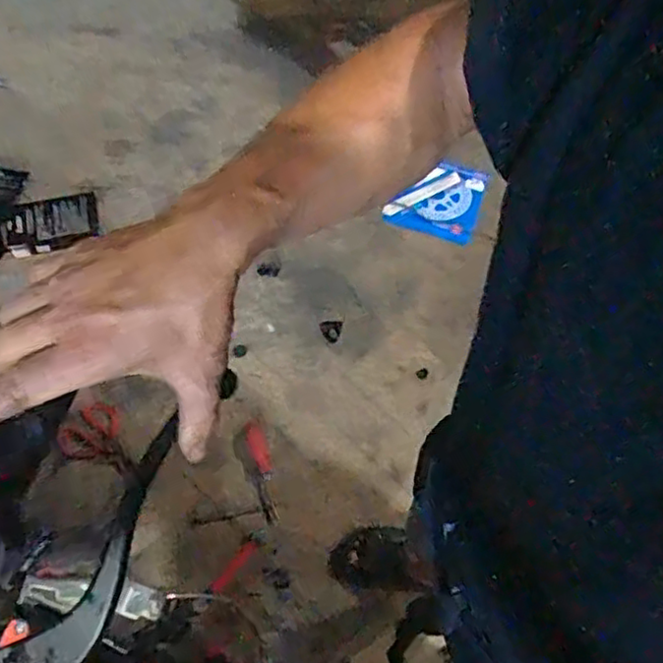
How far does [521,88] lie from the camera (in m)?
0.360

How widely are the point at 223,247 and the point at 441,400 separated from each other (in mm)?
1081

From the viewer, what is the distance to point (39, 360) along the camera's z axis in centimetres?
31.7

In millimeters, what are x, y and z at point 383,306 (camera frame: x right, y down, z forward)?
(115, -56, 1512)

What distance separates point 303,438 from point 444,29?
1.035 metres

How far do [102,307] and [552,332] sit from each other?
10.28 inches

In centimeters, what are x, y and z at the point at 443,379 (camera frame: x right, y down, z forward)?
(22.6, 9.7, 137.2)

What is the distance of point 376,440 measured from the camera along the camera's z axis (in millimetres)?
1338

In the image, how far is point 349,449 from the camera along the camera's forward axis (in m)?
1.333

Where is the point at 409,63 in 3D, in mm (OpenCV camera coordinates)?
(44, -150, 378)

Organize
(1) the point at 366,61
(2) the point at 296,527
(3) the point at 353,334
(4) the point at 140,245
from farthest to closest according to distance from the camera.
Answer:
1. (3) the point at 353,334
2. (2) the point at 296,527
3. (1) the point at 366,61
4. (4) the point at 140,245

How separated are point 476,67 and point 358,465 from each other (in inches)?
41.34

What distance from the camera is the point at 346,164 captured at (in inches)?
14.52

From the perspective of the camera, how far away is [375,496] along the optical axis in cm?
129.7

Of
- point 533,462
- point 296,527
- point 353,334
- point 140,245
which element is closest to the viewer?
point 140,245

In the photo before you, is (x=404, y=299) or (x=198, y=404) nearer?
(x=198, y=404)

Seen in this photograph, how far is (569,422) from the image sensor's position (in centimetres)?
41.4

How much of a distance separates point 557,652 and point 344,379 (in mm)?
1000

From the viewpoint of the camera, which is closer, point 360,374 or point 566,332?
point 566,332

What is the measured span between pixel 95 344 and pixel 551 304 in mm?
262

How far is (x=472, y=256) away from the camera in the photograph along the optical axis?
5.137ft

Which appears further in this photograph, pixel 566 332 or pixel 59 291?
pixel 566 332

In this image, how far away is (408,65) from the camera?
37.9 centimetres
